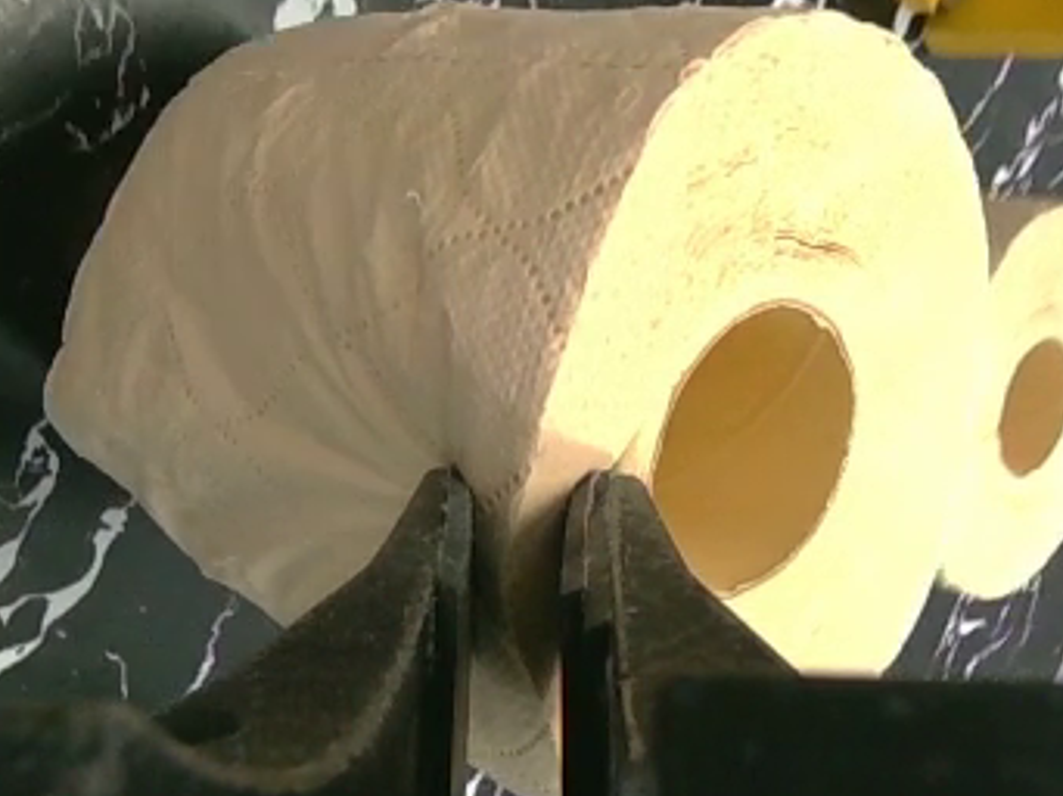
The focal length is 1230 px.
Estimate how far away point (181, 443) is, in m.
0.175
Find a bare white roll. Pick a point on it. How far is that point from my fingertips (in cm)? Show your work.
Where the fingertips would meet: pixel (535, 494), depth ≈ 14.9 cm
Bare white roll: pixel (657, 244), depth ≈ 13.4 cm
Forward = object depth − fingertip depth = 13.4 − 14.9 = -1.5 cm
Right of the fingertips ≈ 1.4 cm
Down from the fingertips ≈ -2.9 cm
Total distance = √(forward² + right² + down²) = √((-1.5)² + 1.4² + (-2.9)²) = 3.6 cm
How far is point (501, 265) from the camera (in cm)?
13.0
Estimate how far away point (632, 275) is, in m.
0.132
